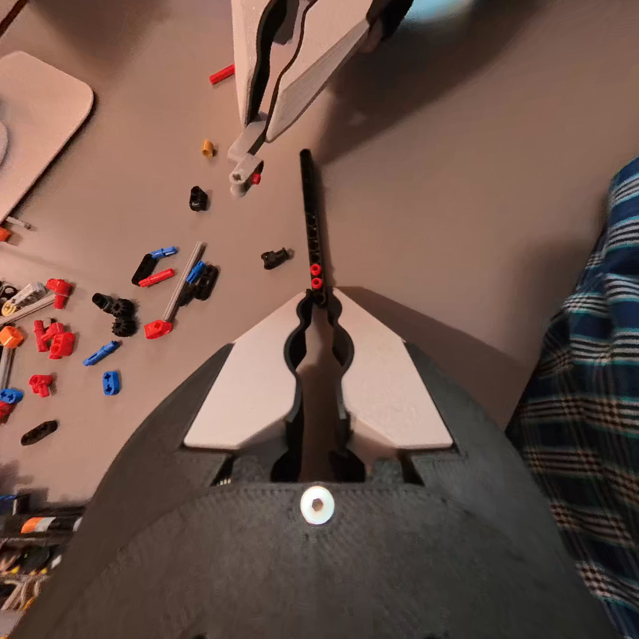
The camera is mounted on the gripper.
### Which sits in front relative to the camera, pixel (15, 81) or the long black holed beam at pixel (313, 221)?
The long black holed beam at pixel (313, 221).

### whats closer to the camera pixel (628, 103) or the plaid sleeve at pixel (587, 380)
The plaid sleeve at pixel (587, 380).

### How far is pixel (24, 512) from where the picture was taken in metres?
0.154 m.

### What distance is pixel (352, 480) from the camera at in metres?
0.131 m.

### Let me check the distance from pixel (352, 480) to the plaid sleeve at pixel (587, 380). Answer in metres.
0.103 m.

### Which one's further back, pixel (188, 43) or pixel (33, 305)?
Pixel (188, 43).

